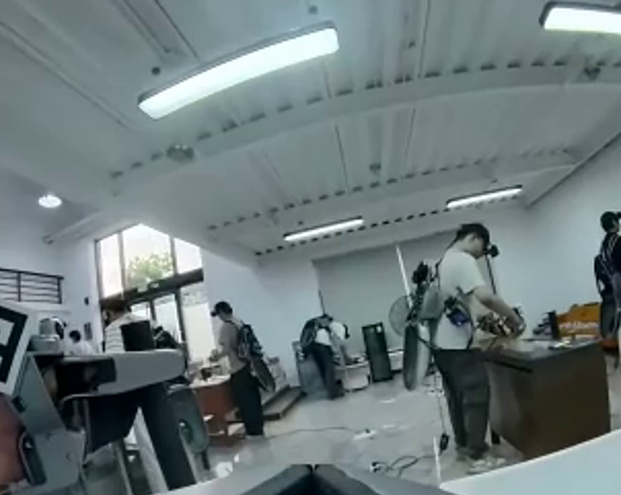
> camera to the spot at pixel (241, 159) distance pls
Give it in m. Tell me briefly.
Looks like 3.22 m.
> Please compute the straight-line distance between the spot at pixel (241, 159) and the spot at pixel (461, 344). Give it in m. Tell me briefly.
roughly 2.67 m
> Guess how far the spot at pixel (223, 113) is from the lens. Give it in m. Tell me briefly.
Somewhere near 2.52 m.
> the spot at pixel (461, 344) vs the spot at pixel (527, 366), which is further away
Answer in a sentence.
The spot at pixel (461, 344) is further.
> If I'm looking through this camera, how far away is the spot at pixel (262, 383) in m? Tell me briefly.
Approximately 3.24 m.
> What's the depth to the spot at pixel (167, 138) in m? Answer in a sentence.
The depth is 2.63 m.
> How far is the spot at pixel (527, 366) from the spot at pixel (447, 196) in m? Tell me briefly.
About 3.81 m, straight-line.
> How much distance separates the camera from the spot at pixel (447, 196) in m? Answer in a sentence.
That's 4.77 m.
